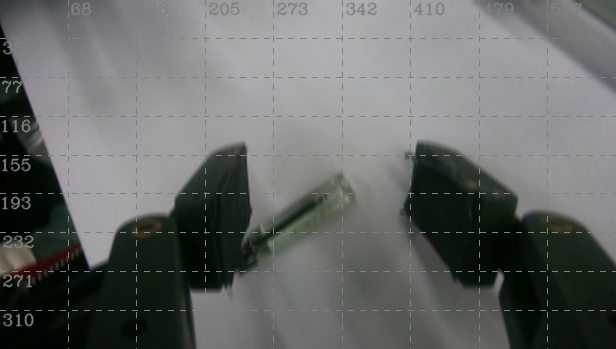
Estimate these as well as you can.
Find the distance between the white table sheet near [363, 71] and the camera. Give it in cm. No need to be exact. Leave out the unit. 12
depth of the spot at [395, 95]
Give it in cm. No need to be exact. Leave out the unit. 12
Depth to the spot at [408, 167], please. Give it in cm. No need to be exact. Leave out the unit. 11
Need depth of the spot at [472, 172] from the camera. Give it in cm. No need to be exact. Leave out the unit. 7
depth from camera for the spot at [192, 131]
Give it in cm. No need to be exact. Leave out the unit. 14
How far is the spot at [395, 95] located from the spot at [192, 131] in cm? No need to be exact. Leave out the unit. 9
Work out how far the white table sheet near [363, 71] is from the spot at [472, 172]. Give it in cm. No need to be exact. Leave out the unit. 6
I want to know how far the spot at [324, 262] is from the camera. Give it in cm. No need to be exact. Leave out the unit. 11
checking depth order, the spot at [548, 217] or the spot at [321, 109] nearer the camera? spot at [548, 217]
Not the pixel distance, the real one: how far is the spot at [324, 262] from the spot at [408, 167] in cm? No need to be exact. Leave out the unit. 4
